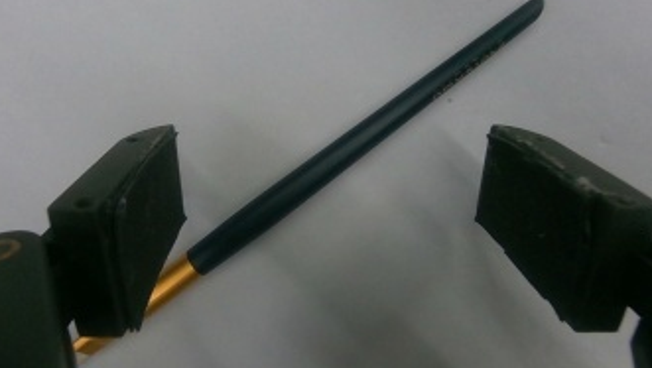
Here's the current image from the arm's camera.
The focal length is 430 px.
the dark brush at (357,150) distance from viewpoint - 0.108m
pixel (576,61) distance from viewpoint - 0.114m
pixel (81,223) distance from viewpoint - 0.062m
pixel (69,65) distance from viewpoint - 0.108m
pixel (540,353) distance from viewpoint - 0.111m
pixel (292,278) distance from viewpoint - 0.109m
